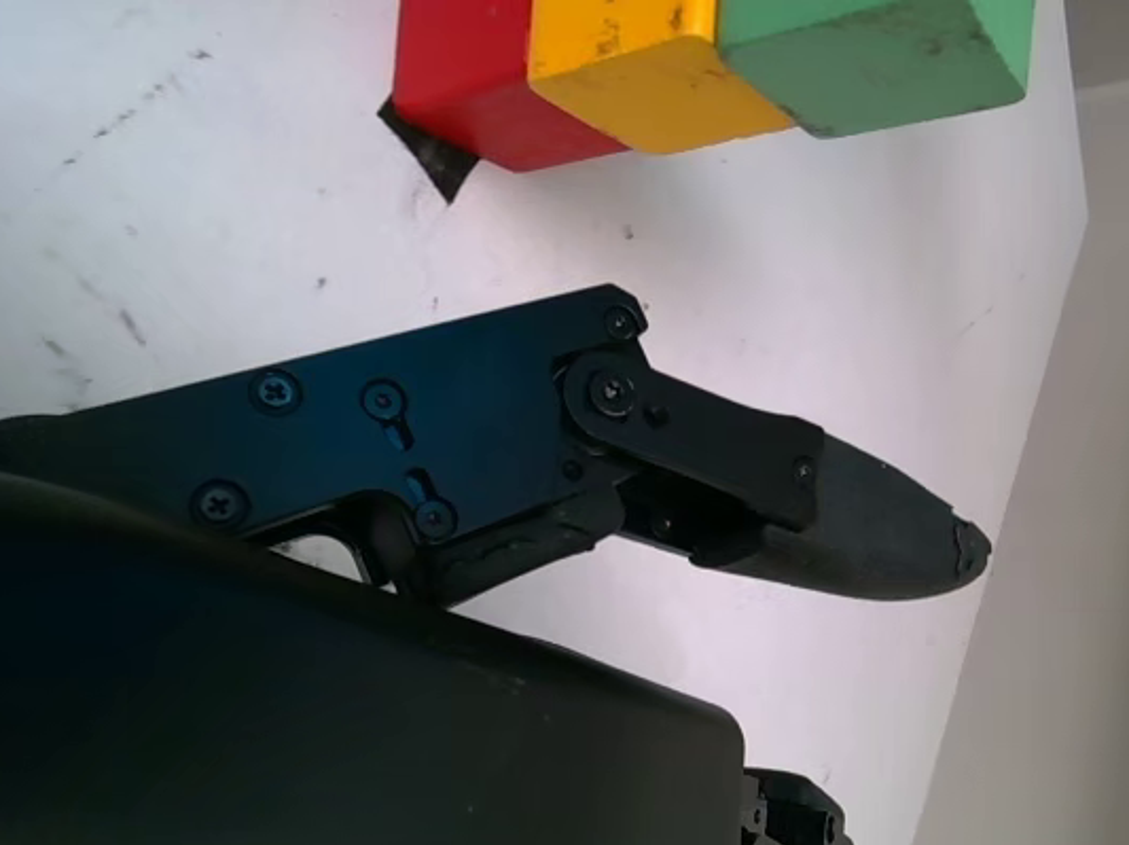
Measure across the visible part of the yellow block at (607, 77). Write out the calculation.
True span: about 4.6 cm
Edge pixels: (530, 77), (738, 77)
Span in pixels = 738 - 530 = 208 px
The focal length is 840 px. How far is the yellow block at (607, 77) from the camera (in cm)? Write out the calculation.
Depth = focal length * true span / span in pixels = 840 * 4.6 / 208 = 18.6 cm
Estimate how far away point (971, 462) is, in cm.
66.8
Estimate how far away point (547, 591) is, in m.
0.28
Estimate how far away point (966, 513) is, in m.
0.67
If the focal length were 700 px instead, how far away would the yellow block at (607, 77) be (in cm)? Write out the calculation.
Depth = focal length * true span / span in pixels = 700 * 4.6 / 208 = 15.5 cm
